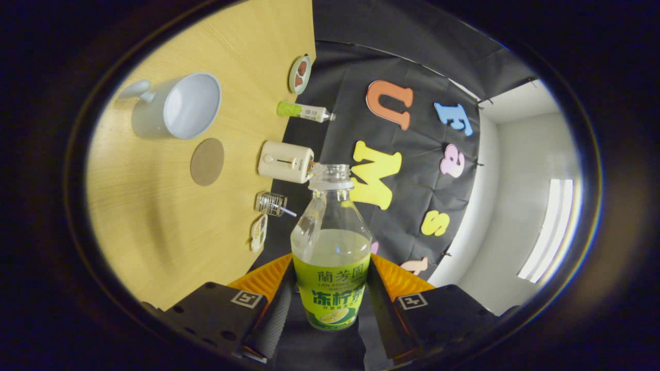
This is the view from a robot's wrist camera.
<question>Is the green-and-white tube located at (304, 111) further away from the camera than the surface at (417, 215)? Reply YES or NO.</question>
<answer>NO</answer>
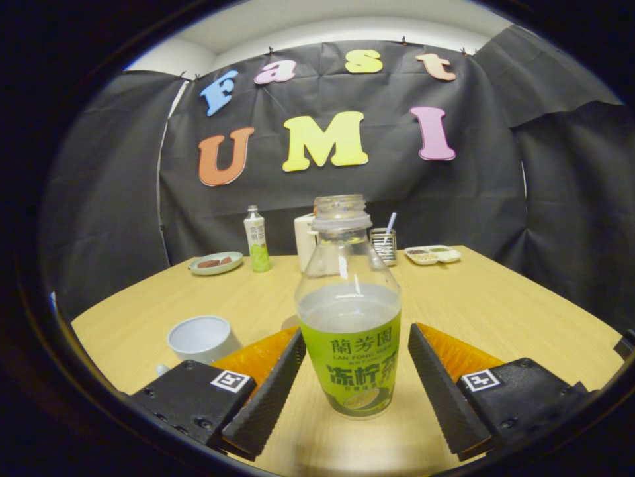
<question>Is the white container located at (305, 240) further away from the camera than the surface at (313, 391)? Reply YES or NO.</question>
<answer>YES</answer>
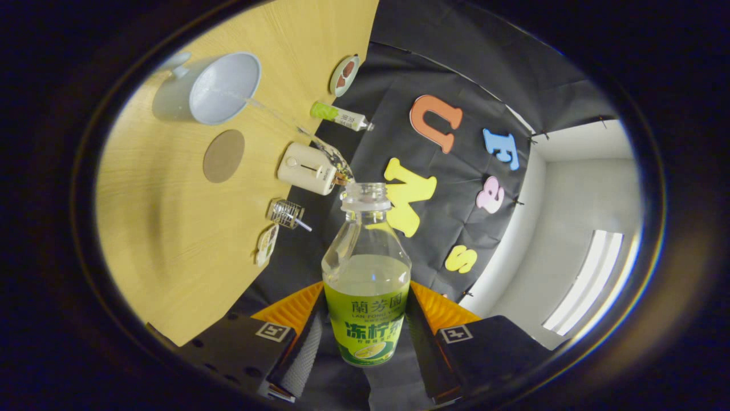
<question>Is the round dish located at (344, 74) further away from the camera than the round brown coaster located at (223, 155)? Reply YES or NO.</question>
<answer>YES</answer>
